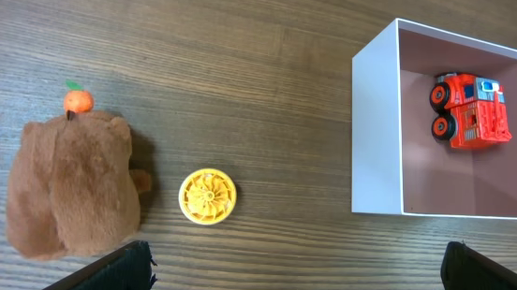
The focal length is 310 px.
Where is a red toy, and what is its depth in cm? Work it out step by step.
Position in the image: (467, 95)
Endpoints: (467, 74), (472, 147)
Span in the image = sqrt((472 - 467)^2 + (147 - 74)^2) = 73 px
Actual span ≈ 9.0 cm
Depth = focal length * actual span / span in the image = 310 * 9.0 / 73 = 38.2 cm
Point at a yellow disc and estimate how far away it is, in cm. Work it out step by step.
Position in the image: (207, 190)
Endpoints: (179, 196), (236, 196)
Span in the image = 236 - 179 = 57 px
Actual span ≈ 5.0 cm
Depth = focal length * actual span / span in the image = 310 * 5.0 / 57 = 27.2 cm
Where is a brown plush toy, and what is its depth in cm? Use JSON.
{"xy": [76, 187], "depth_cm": 19.7}
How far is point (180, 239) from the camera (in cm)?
28.6
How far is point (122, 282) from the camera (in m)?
0.080
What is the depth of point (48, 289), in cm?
6.4
